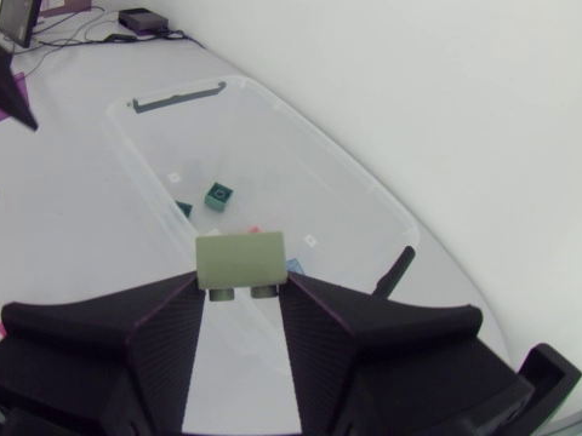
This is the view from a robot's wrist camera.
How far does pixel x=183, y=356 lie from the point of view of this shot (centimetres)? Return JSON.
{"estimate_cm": 7.3}
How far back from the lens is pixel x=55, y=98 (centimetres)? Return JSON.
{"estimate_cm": 39.7}
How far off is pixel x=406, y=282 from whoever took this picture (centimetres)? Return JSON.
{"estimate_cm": 44.9}
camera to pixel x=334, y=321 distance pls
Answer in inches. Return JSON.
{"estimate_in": 2.2}
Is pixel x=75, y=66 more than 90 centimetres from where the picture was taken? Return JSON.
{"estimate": false}
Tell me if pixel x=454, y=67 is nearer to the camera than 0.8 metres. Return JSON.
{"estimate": true}
